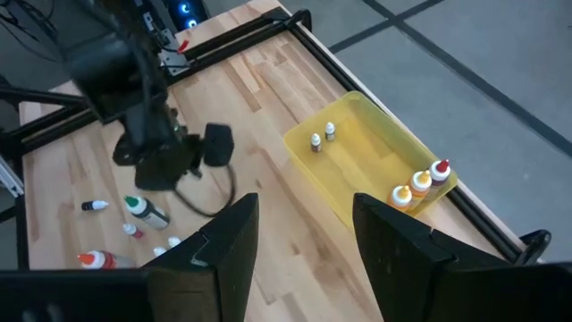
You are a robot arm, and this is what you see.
From the hand's current position, the small bottle at (141, 208) is to the left.
In image space, the end effector points at the small bottle at (141, 208) after moving down.
The small bottle at (141, 208) lies ahead of the gripper tips, along the gripper axis, by 32.0 cm.
